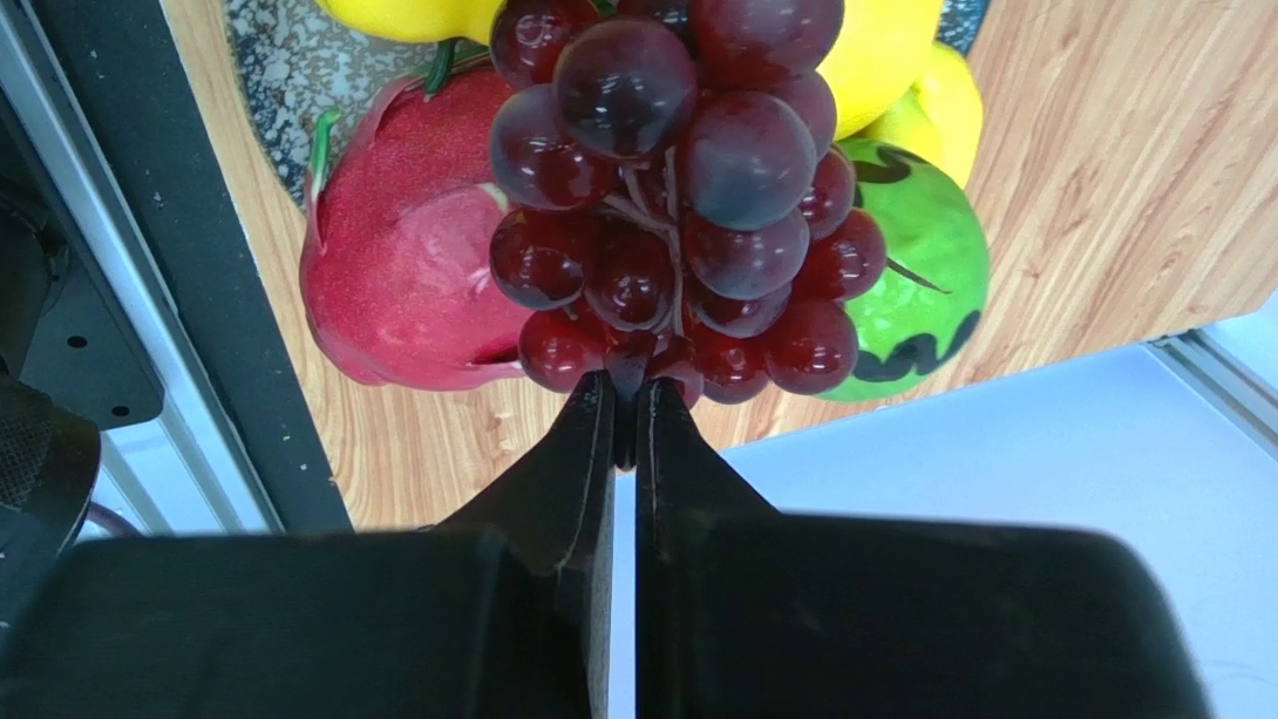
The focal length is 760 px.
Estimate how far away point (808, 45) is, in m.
0.11
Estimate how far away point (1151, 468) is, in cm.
58.4
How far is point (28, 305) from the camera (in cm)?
21.9
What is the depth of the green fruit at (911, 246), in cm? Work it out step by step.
True span ≈ 6.7 cm
Endpoints: (898, 393), (920, 157)
Apparent span = √((920 - 898)² + (393 - 157)²) = 237 px
Distance = focal length × true span / apparent span = 760 × 6.7 / 237 = 21.5 cm
